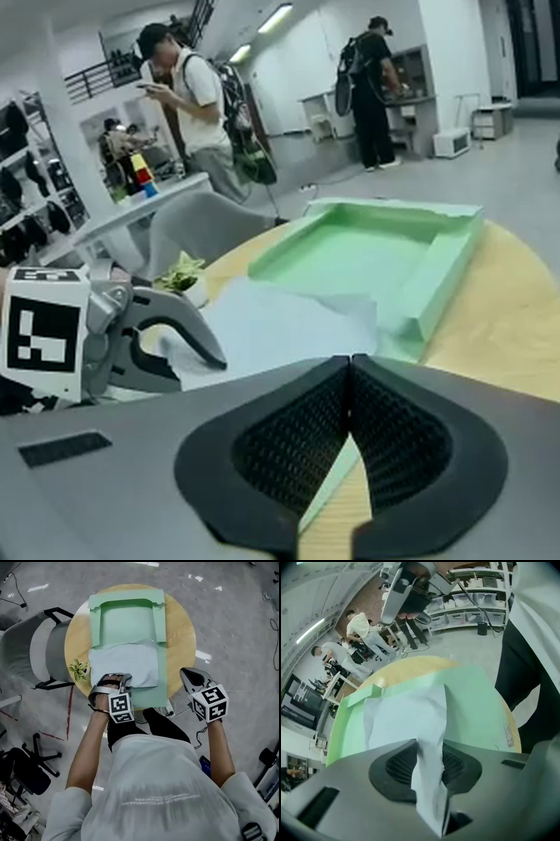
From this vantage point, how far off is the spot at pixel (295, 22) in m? ~3.4 m
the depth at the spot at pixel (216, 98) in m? ~1.3 m
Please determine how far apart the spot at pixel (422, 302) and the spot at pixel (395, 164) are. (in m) ~3.1 m
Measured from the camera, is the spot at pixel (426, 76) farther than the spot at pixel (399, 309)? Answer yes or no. yes
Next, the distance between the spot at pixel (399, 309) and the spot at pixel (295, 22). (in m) ~5.4 m
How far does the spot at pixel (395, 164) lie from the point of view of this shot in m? ~2.8 m
